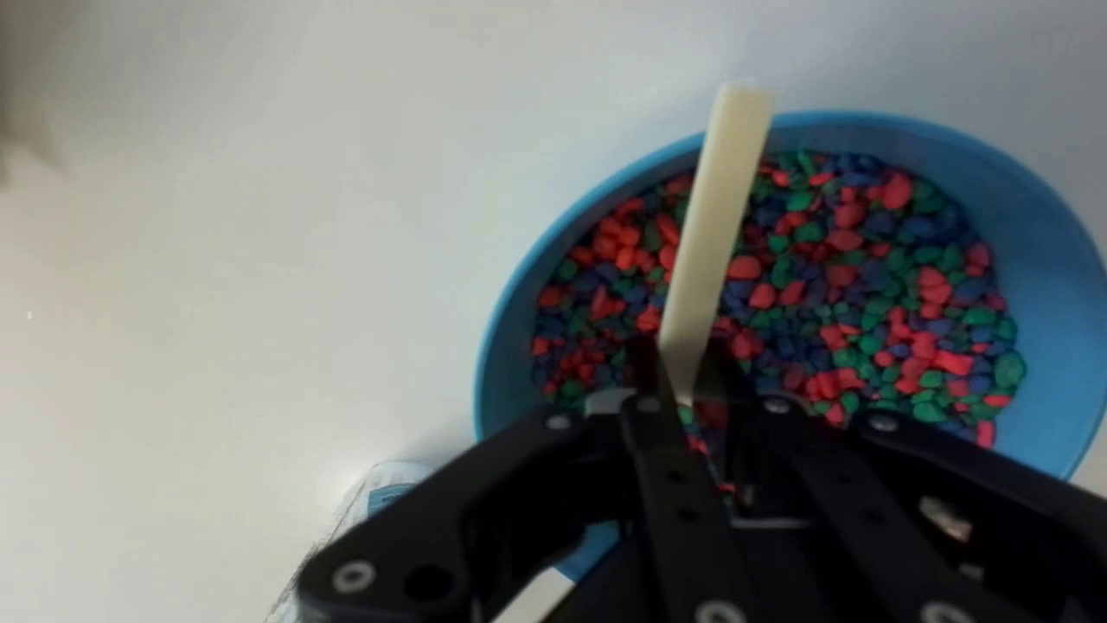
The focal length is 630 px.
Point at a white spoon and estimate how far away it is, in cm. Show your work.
Pixel: (717, 221)
Endpoints: (680, 235), (734, 250)
Size in the image = sqrt((734 - 680)**2 + (250 - 235)**2) = 56 px
Physical size ~ 1.2 cm
Depth = focal length * physical size / size in the image = 630 * 1.2 / 56 = 13.5 cm
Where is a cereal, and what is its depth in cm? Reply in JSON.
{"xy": [830, 285], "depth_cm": 19.1}
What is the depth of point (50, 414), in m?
0.28
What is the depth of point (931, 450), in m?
0.11
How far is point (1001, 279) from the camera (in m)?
0.18
